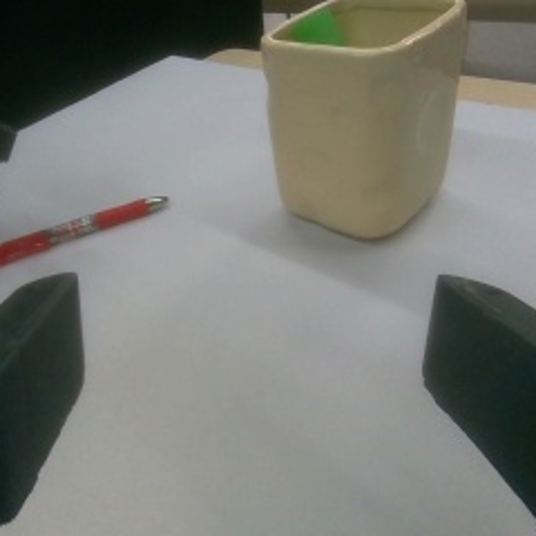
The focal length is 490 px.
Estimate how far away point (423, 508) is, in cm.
17.2
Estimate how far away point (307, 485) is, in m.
0.186
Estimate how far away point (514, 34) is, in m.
1.636
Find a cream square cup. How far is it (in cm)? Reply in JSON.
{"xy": [362, 94], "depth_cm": 22.4}
